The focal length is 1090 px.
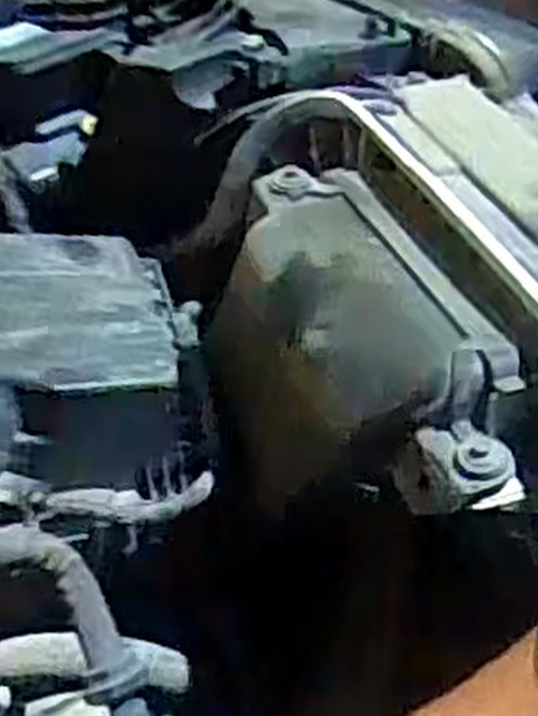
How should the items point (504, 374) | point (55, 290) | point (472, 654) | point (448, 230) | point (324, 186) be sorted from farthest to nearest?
1. point (472, 654)
2. point (55, 290)
3. point (324, 186)
4. point (448, 230)
5. point (504, 374)

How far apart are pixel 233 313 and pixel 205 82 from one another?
165 millimetres

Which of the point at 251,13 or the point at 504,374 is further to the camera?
the point at 251,13

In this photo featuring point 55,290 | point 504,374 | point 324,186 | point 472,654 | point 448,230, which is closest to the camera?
point 504,374

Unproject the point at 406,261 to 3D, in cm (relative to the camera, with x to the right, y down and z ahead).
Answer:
(6.5, -4.6, 50.8)

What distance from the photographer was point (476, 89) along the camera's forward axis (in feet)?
2.145

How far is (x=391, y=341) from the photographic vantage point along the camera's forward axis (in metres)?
0.481

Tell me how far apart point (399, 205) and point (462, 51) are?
0.172 meters

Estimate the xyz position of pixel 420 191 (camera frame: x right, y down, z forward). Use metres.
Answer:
(0.076, -0.083, 0.537)

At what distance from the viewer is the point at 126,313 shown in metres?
0.640

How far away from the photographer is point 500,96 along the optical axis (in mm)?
667

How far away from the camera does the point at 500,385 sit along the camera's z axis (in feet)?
1.483

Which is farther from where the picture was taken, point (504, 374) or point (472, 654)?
point (472, 654)

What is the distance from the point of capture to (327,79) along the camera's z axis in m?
0.674

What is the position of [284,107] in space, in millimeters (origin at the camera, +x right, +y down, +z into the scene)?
(10, -149, 652)

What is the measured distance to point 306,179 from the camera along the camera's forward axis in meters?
0.600

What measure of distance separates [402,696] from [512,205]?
37.8cm

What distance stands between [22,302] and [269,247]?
14.6 centimetres

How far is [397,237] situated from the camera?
523 millimetres

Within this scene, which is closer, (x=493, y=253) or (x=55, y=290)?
(x=493, y=253)

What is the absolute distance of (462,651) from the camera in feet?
2.392

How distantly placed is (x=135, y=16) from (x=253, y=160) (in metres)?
0.139

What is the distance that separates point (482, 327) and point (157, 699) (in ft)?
0.986
